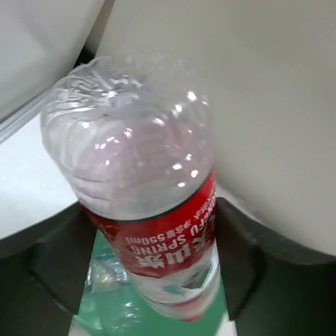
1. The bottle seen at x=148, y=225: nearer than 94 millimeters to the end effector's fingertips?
yes
